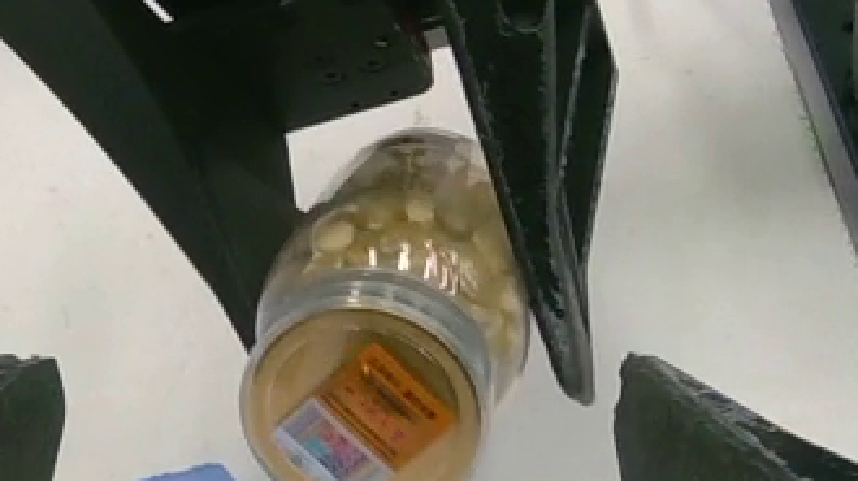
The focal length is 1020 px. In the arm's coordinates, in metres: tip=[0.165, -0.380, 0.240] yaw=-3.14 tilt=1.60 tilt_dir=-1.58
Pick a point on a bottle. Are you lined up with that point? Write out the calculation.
Bottle: at (391, 326)
Spot straight below the gripper: (356, 420)
Error right in the picture ≈ 0.009 m
Error up in the picture ≈ 0.009 m
Picture right, in the arm's axes = (cos(yaw), sin(yaw)) = (cos(-3.14), sin(-3.14)) = (-1.000, -0.002)
Picture up, in the arm's axes = (-sin(yaw), cos(yaw)) = (0.002, -1.000)
Move = error right × picture right + error up × picture up = 0.009 × (-1.000, -0.002) + 0.009 × (0.002, -1.000) = (-0.009, -0.009) m
Goal = tip + move = (0.165, -0.380) + (-0.009, -0.009) = (0.156, -0.389) m
Distance to move = √((-0.009)² + (-0.009)²) = 0.013 m
Lined up (within 0.02 m)? 0.013 < 0.02, so yes
